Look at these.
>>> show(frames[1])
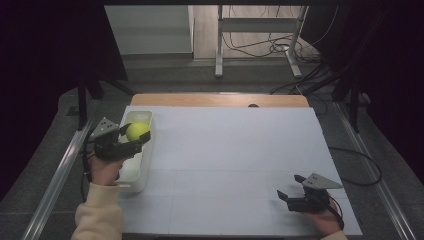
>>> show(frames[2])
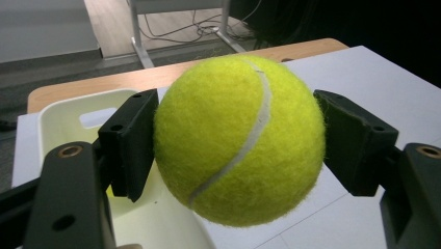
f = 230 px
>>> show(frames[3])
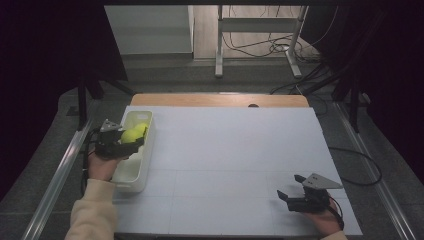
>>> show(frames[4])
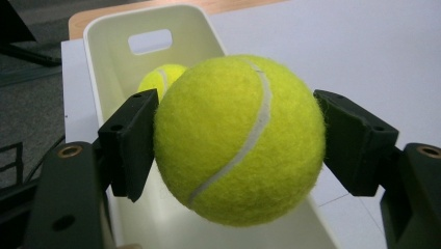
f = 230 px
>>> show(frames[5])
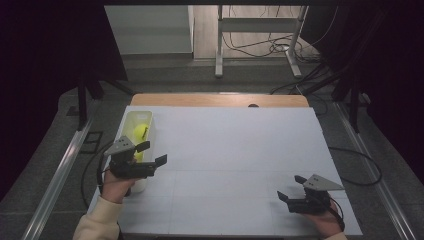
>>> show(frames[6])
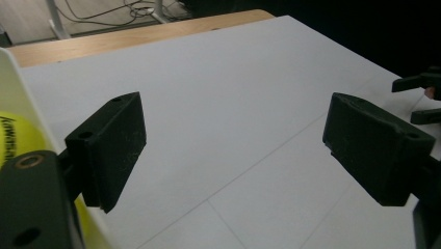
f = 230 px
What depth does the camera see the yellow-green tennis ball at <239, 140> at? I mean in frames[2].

It's roughly 7.0 cm from the lens.

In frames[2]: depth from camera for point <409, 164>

The camera is 6.4 cm from point <409, 164>.

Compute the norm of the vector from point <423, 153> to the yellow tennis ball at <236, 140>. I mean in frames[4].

Looks like 5.6 cm.

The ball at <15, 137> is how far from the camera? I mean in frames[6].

17.7 cm, roughly.

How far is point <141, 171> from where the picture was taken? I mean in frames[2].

I'd say 8.5 cm.

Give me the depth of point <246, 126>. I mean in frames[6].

Approximately 31.8 cm.

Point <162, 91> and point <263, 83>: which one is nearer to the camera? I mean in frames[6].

The nearer one is point <162, 91>.

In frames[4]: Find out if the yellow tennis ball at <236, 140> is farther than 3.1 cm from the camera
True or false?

True.

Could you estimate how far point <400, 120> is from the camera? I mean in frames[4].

Depth: 26.0 cm.

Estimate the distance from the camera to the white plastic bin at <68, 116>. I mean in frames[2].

I'd estimate 24.4 cm.

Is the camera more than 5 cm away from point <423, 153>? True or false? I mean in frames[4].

True.

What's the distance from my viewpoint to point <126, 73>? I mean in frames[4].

Depth: 23.1 cm.

